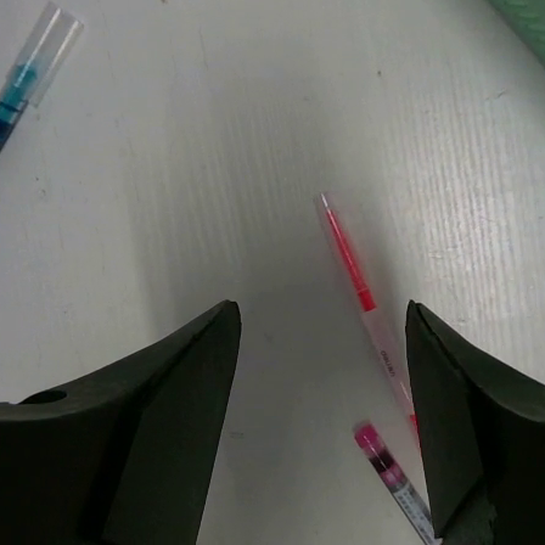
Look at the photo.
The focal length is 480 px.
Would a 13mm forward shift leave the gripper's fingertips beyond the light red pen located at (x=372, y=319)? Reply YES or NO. NO
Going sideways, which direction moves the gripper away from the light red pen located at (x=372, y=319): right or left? Left
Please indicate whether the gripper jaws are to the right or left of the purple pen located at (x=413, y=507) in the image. Left
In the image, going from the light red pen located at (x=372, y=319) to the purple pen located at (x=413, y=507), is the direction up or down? Down
